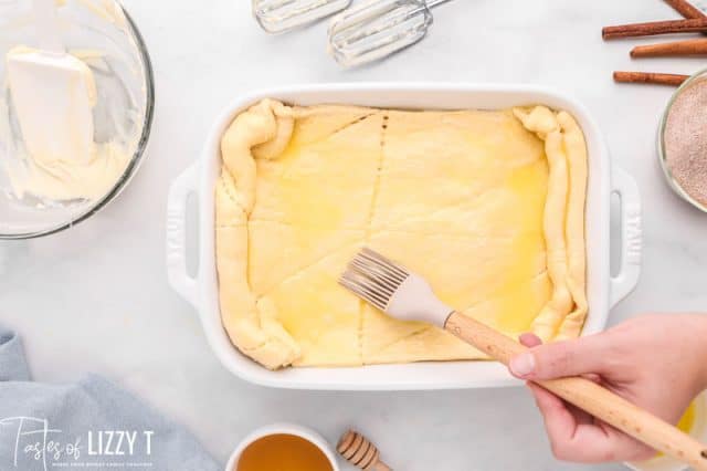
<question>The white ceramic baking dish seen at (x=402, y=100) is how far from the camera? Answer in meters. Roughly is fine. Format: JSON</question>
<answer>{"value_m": 0.90}</answer>
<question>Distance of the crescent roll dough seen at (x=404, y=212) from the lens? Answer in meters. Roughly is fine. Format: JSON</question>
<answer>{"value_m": 0.92}</answer>
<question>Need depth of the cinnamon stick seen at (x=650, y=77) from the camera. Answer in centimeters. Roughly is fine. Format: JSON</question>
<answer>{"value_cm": 94}</answer>
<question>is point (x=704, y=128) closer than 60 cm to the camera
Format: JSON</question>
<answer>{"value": false}</answer>
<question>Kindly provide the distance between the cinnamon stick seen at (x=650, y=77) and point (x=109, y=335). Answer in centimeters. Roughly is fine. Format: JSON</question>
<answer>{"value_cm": 52}</answer>
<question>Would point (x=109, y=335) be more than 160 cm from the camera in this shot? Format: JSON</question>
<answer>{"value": false}</answer>
